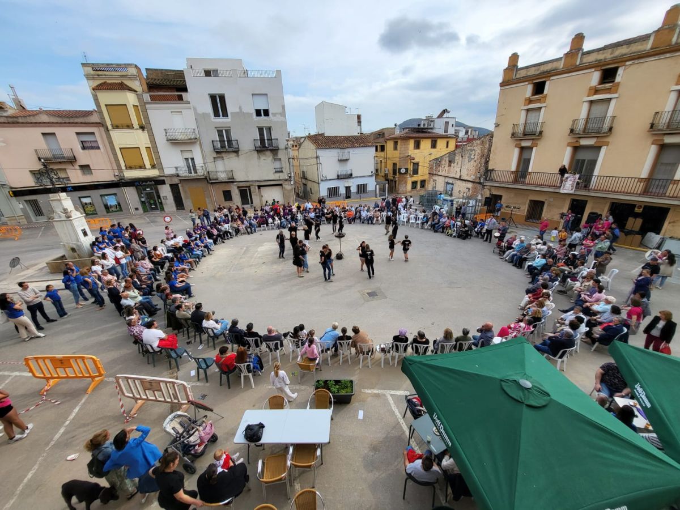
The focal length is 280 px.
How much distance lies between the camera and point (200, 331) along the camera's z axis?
7984 millimetres

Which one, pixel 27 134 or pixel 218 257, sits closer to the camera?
pixel 218 257

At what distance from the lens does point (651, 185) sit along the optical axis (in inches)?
598

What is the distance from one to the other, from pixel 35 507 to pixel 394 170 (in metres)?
40.7

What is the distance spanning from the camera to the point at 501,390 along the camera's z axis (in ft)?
11.6

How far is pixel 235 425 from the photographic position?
218 inches

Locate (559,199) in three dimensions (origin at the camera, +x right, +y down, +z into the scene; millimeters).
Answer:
(14285, -3641, 18516)

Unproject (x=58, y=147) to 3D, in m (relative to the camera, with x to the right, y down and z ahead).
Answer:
(-24.42, -9.32, 24.64)

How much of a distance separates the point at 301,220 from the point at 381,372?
50.7 feet

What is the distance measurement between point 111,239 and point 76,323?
7.06m

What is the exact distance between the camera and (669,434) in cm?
334

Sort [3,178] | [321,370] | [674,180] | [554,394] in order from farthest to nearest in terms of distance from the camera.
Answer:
[3,178] → [674,180] → [321,370] → [554,394]

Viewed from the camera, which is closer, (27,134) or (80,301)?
(80,301)

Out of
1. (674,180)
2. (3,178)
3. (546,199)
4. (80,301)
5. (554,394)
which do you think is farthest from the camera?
(3,178)

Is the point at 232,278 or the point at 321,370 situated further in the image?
the point at 232,278

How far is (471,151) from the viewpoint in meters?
26.7

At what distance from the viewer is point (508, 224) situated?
2038 cm

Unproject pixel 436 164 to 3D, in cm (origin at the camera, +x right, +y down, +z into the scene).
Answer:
(1081, -1017, 3175)

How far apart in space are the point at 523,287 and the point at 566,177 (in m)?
10.9

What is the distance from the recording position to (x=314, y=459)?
14.6ft

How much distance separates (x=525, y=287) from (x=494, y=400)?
9.35 m

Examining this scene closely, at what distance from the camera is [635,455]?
112 inches

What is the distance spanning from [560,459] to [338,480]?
3.22 m
